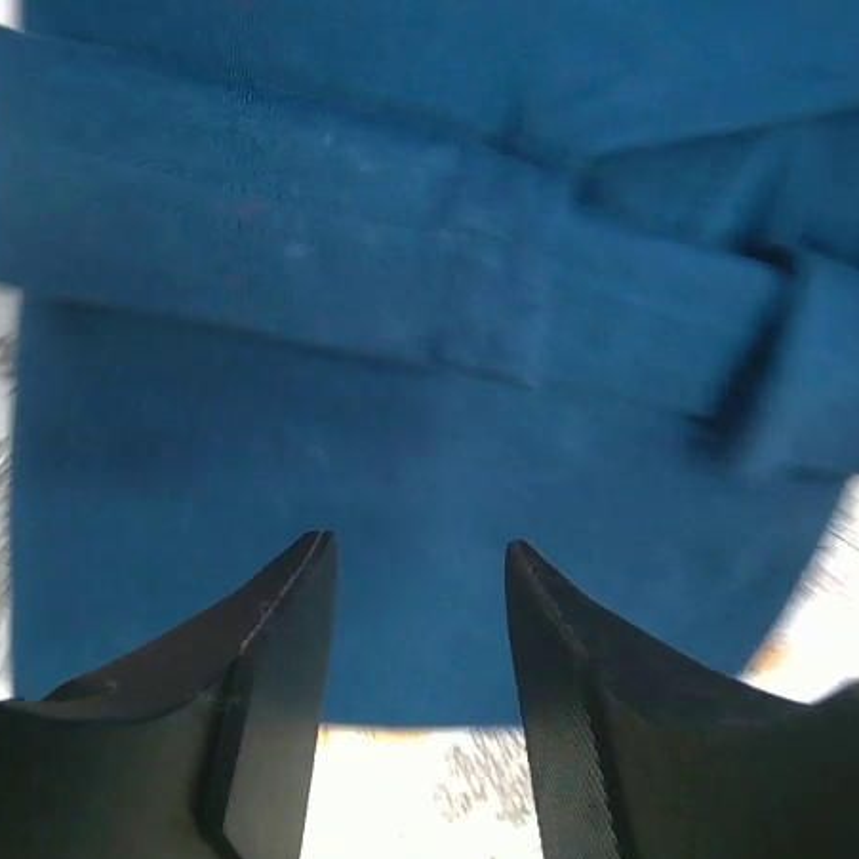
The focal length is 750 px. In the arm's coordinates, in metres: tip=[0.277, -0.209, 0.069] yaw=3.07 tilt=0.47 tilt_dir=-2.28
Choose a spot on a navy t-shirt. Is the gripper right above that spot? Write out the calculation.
Navy t-shirt: pixel (400, 381)
Spot straight below the gripper: (367, 460)
Gap right in the picture: about 0.009 m
Gap up in the picture: about 0.021 m
Picture right, in the arm's axes = (cos(yaw), sin(yaw)) = (cos(3.07), sin(3.07)) = (-0.997, 0.072)
Picture up, in the arm's axes = (-sin(yaw), cos(yaw)) = (-0.072, -0.997)
Move = gap right * picture right + gap up * picture up = 0.009 * (-0.997, 0.072) + 0.021 * (-0.072, -0.997) = (-0.010, -0.020) m
New position = tip + move = (0.277, -0.209) + (-0.010, -0.020) = (0.267, -0.229) m
Length of the move = sqrt((-0.010)^2 + (-0.020)^2) = 0.022 m
Lined up (within 0.02 m)? 0.022 >= 0.02, so no
